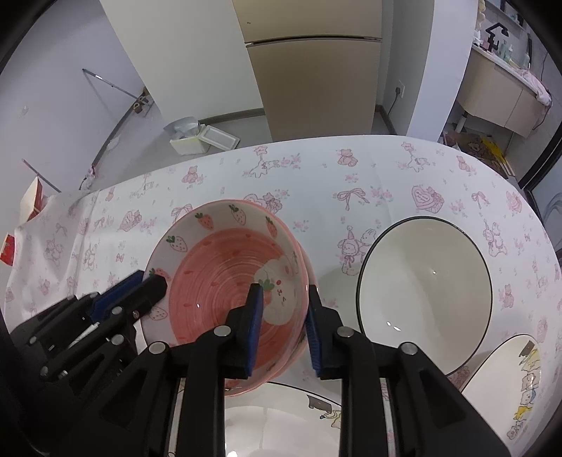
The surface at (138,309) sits 4.1 inches from the camera.
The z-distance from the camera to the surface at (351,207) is 8.5 inches.
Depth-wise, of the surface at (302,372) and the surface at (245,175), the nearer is the surface at (302,372).
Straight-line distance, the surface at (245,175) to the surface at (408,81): 45.4 inches.
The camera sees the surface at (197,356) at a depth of 2.4 inches.
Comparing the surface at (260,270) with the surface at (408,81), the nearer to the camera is the surface at (260,270).
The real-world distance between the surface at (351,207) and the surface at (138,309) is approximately 8.3 inches.
